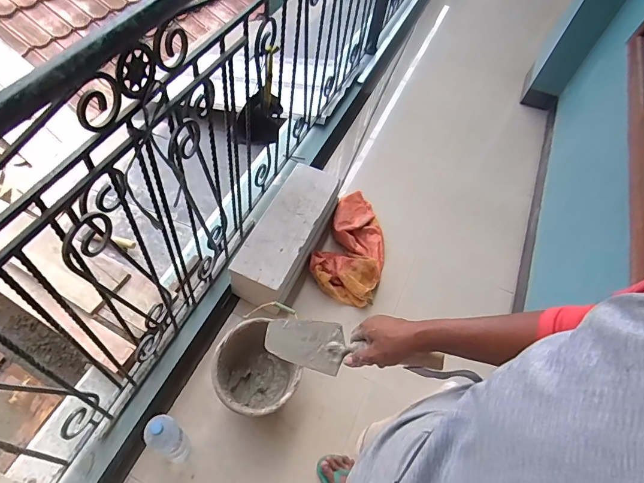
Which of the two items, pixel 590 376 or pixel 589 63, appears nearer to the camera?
pixel 590 376

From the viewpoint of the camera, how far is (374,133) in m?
2.164

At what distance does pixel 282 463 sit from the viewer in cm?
126.5

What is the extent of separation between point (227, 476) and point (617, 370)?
1.257 meters

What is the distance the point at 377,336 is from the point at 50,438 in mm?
1084

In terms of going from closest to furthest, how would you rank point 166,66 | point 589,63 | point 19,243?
point 19,243, point 166,66, point 589,63

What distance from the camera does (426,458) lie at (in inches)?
13.06

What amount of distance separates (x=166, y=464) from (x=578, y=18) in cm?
266.8

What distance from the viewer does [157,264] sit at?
1.722 m

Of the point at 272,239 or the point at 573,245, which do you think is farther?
the point at 573,245

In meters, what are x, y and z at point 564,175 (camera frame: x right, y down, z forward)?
(0.973, -0.268, 1.719)

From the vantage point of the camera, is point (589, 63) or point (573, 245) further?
point (589, 63)

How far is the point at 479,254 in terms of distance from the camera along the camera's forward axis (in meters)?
1.933

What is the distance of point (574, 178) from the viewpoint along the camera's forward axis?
5.600 feet

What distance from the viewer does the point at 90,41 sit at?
585 millimetres

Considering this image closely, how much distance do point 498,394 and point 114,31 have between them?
28.08 inches

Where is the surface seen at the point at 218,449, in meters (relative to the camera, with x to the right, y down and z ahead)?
(-0.329, 0.660, 1.247)

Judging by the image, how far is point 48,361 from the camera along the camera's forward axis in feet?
4.758

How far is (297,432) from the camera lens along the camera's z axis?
1310 millimetres

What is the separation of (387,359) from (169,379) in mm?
999

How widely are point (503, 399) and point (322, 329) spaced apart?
0.444 meters

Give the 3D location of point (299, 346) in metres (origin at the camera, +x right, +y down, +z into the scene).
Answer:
(-0.042, 0.185, 0.704)

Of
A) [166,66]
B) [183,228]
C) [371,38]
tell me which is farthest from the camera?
[371,38]
